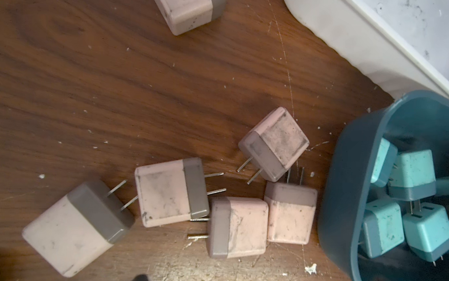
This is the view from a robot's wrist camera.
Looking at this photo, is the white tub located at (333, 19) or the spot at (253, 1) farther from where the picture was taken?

The spot at (253, 1) sits farther back.

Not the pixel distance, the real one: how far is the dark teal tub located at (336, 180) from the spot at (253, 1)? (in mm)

~163 mm

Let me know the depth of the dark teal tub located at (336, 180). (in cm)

Roughly 17.4 cm from the viewpoint.

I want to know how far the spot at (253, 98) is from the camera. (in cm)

The camera is 19.7 cm from the spot at (253, 98).

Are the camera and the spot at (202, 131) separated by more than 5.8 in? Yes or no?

Yes

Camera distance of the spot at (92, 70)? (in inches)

7.0 in, roughly.

